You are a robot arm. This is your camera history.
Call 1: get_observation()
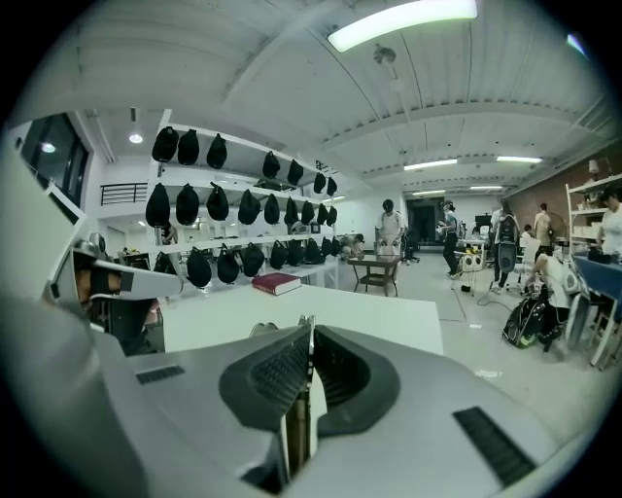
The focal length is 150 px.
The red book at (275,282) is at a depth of 0.63 m.
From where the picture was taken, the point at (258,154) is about 1.18 m away.
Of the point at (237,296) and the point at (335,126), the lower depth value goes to the point at (237,296).
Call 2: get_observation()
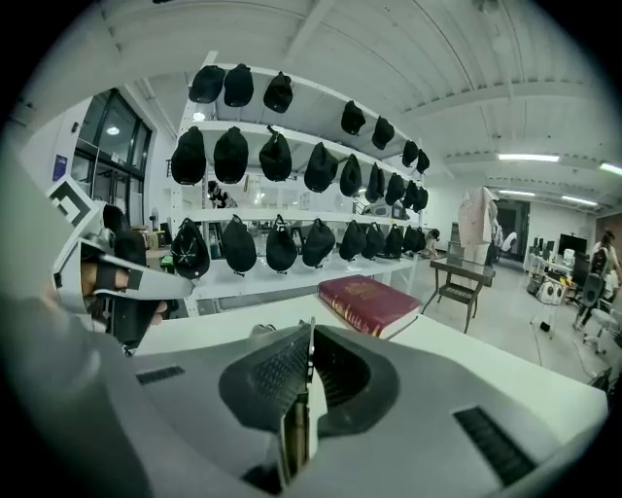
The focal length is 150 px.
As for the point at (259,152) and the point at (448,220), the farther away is the point at (448,220).
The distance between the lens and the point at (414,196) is 1.11 m.
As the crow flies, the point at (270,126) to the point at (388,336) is 0.88 m.
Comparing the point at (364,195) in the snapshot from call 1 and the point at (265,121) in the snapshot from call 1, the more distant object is the point at (364,195) in the snapshot from call 1.
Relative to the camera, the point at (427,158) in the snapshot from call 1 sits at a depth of 2.70 m.
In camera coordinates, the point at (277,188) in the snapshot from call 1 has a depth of 1.54 m.
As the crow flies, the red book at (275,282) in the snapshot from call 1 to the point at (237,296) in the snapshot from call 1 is 0.19 m.
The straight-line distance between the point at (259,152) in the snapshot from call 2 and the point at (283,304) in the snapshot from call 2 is 0.89 m.
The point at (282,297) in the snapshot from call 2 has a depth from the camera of 1.57 m.
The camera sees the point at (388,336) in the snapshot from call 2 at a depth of 0.24 m.
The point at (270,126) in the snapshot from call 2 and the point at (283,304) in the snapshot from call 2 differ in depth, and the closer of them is the point at (283,304) in the snapshot from call 2.
